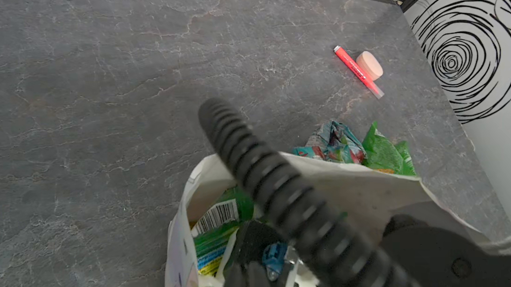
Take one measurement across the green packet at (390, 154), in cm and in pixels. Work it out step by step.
Actual span ≈ 9.0 cm
Opposite edges: (363, 140), (412, 165)
Span in pixels = √((412 - 363)² + (165 - 140)²) = 55 px
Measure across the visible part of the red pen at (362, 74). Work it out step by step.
Actual span ≈ 13.6 cm
Opposite edges: (335, 46), (382, 96)
Span in pixels = √((382 - 335)² + (96 - 46)²) = 69 px
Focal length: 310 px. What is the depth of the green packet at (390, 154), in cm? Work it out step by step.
Distance = focal length × actual span / span in pixels = 310 × 9.0 / 55 = 50.7 cm
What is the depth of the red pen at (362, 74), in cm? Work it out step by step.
Distance = focal length × actual span / span in pixels = 310 × 13.6 / 69 = 61.1 cm
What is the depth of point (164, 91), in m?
0.446
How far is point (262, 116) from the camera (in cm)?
50.0
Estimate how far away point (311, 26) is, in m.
0.660
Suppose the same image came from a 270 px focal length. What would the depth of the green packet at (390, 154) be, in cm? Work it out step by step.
Distance = focal length × actual span / span in pixels = 270 × 9.0 / 55 = 44.2 cm
